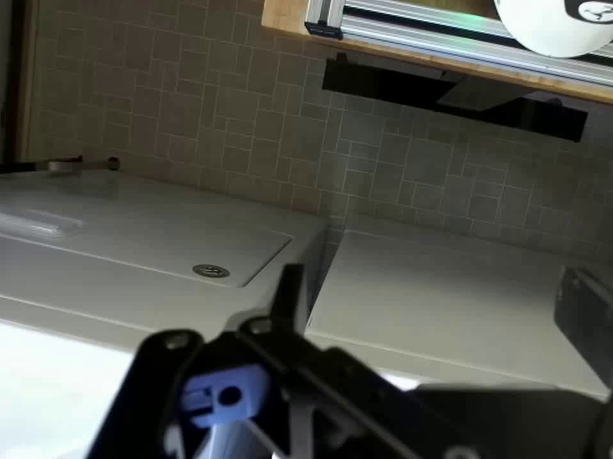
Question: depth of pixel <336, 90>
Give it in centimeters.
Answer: 109.3 cm

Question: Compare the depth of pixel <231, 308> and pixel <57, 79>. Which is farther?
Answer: Pixel <57, 79>

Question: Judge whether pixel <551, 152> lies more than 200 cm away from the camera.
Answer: No

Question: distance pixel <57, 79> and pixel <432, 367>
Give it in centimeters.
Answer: 116.2 cm

